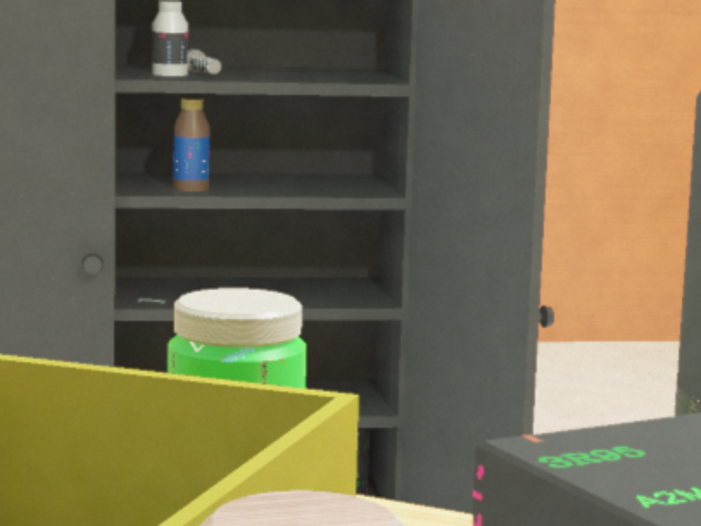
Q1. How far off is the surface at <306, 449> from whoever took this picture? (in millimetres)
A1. The depth is 722 mm.

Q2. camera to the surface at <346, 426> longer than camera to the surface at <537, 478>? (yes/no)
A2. Yes.

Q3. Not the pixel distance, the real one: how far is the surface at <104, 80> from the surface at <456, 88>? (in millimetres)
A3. My estimate is 461 mm.

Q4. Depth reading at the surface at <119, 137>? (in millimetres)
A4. The camera is 2856 mm from the surface at <119, 137>.

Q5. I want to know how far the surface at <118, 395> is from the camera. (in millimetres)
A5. It's roughly 803 mm from the lens.

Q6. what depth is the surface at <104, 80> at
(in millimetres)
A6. Roughly 2610 mm.

